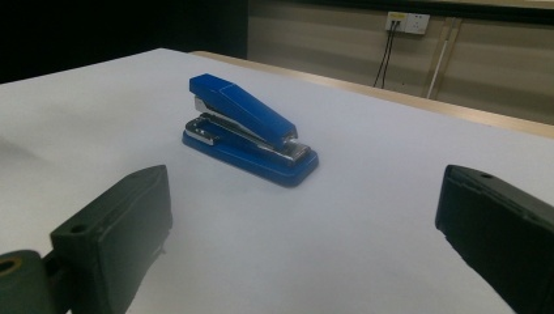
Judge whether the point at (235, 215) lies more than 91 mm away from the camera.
yes
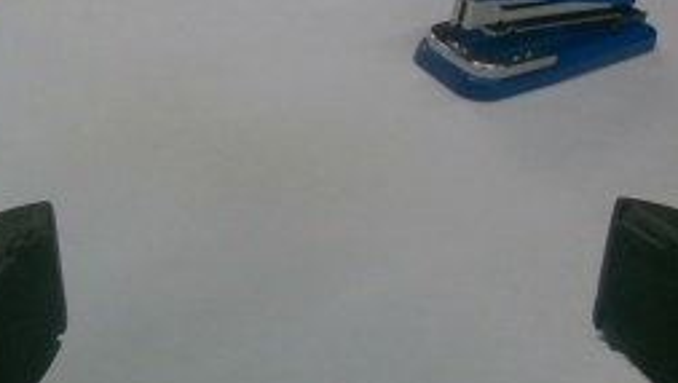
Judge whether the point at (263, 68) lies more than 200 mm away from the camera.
yes
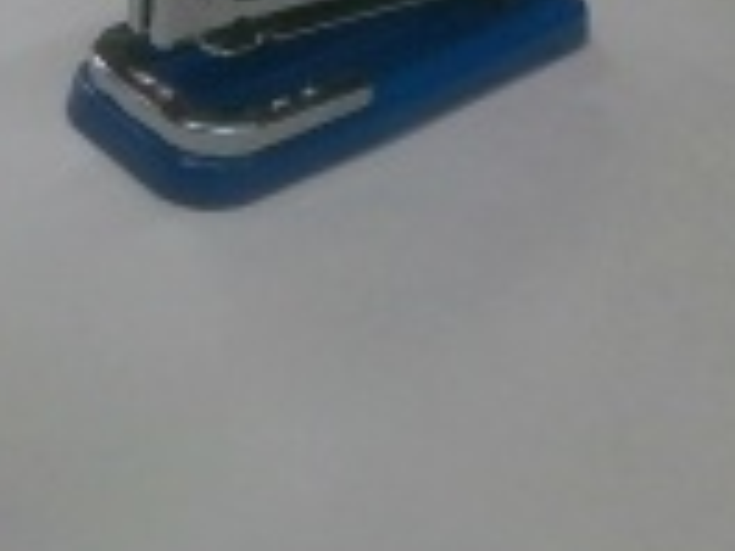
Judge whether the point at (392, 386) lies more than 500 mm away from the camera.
no
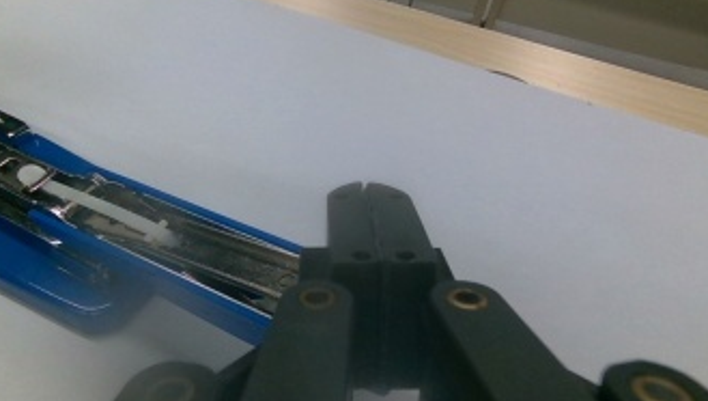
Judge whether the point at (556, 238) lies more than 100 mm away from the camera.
yes
